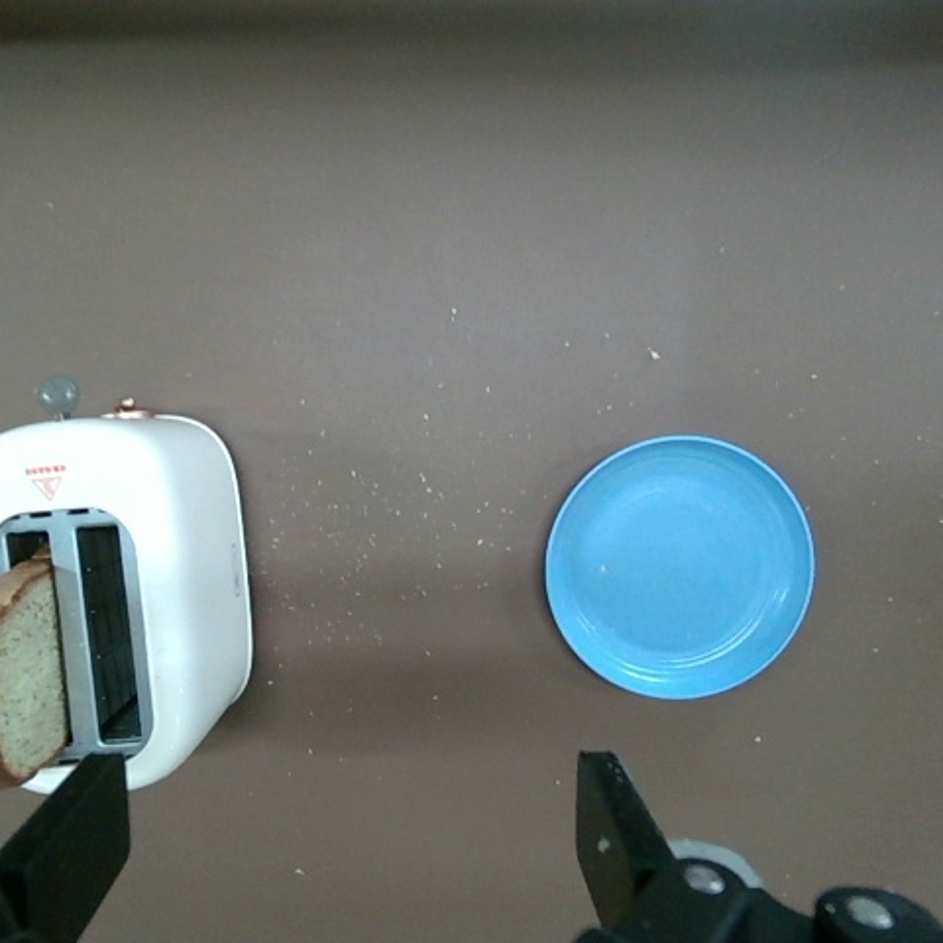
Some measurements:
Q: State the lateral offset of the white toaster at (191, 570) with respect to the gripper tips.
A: 11.7 centimetres left
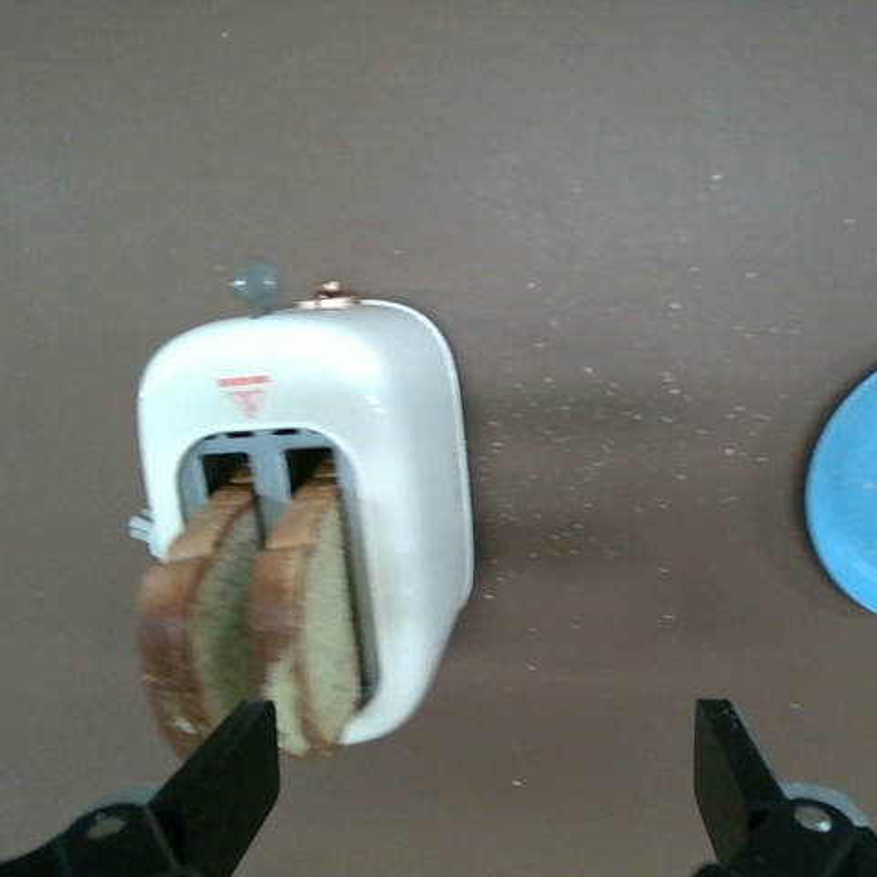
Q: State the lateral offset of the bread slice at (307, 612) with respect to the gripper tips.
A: 8.0 centimetres left
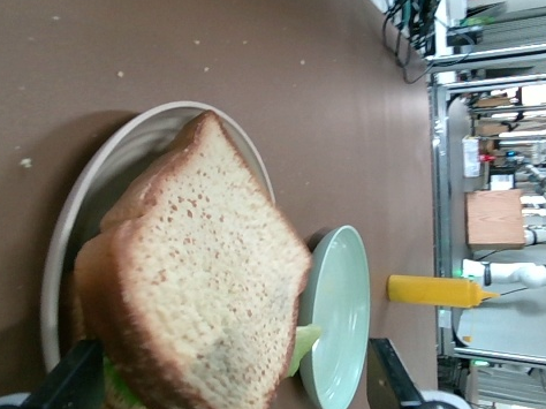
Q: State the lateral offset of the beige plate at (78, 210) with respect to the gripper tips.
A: 7.5 centimetres left
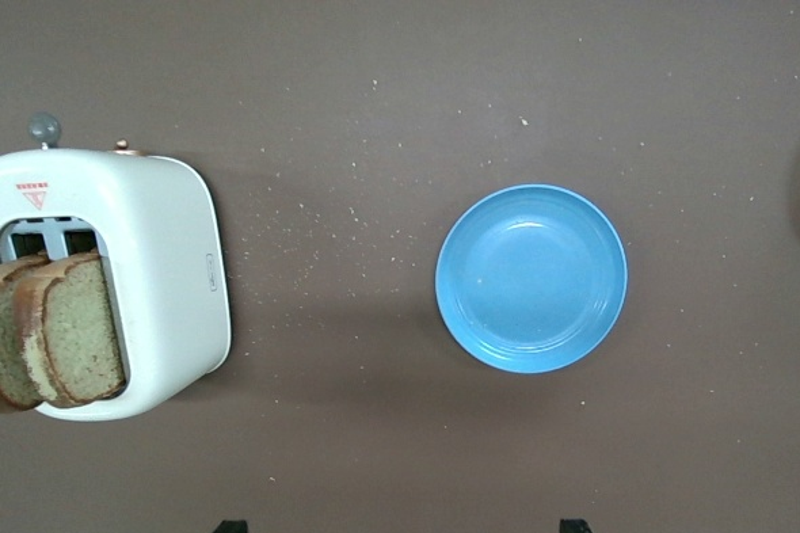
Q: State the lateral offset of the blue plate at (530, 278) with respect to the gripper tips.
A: 10.8 centimetres right
